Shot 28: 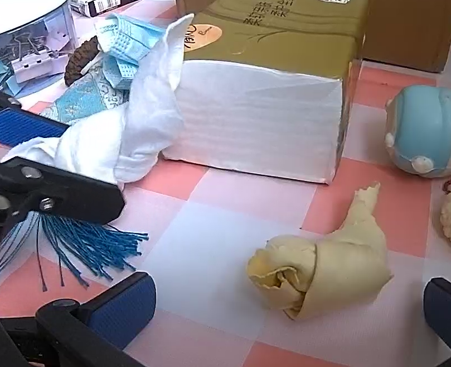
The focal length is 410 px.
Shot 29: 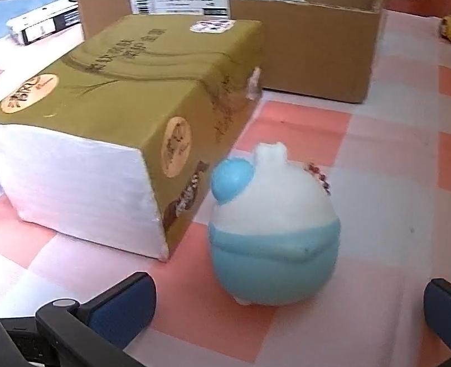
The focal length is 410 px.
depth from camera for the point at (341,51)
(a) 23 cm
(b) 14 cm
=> (a)
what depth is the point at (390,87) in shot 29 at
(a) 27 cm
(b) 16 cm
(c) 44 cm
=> (a)
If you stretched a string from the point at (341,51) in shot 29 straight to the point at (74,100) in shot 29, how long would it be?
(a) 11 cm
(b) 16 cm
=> (b)
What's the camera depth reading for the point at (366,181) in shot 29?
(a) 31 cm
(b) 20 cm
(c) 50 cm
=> (b)
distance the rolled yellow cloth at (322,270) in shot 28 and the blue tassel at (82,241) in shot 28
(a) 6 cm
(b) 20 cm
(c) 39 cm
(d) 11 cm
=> (d)
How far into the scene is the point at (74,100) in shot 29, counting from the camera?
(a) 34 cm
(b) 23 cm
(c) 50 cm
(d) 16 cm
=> (d)
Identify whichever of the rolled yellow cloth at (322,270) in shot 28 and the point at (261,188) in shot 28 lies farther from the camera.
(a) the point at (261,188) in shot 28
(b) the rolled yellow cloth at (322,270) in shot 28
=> (a)
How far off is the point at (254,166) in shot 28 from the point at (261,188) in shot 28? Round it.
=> 1 cm
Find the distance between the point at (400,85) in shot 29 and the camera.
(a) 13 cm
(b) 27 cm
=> (b)
